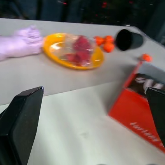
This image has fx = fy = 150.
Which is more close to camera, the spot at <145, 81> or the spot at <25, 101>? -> spot at <25, 101>
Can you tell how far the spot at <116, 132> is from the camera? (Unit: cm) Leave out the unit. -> 29.8
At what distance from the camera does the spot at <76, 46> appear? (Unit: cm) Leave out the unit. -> 44.7
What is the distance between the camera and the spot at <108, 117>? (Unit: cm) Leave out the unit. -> 32.1
